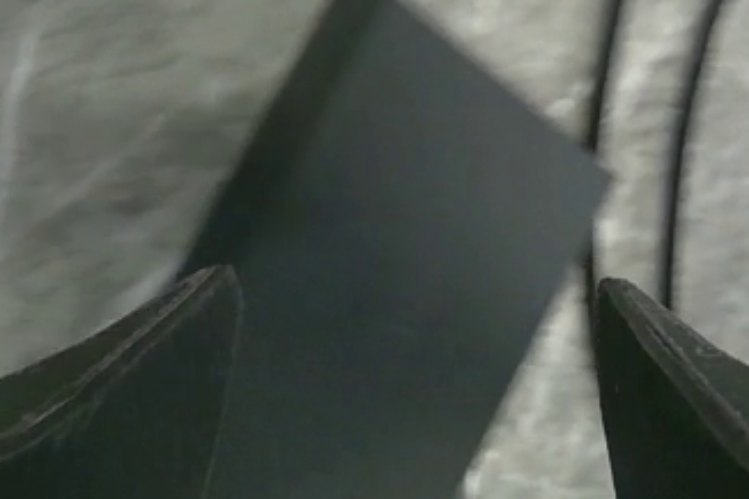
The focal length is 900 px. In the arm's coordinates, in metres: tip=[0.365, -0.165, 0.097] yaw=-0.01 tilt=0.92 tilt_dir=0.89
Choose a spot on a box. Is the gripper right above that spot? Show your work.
Box: pixel (384, 320)
Where the gripper would land: (238, 217)
Offset right in the picture: about 0.035 m
Offset up in the picture: about -0.031 m
Picture right, in the arm's axes = (cos(yaw), sin(yaw)) = (cos(-0.01), sin(-0.01)) = (1.000, -0.010)
Picture up, in the arm's axes = (-sin(yaw), cos(yaw)) = (0.010, 1.000)
Move = offset right * picture right + offset up * picture up = 0.035 * (1.000, -0.010) + (-0.031) * (0.010, 1.000) = (0.035, -0.031) m
Goal = tip + move = (0.365, -0.165) + (0.035, -0.031) = (0.400, -0.196) m
Length of the move = sqrt(0.035^2 + (-0.031)^2) = 0.047 m
Lined up (within 0.02 m)? 0.047 >= 0.02, so no
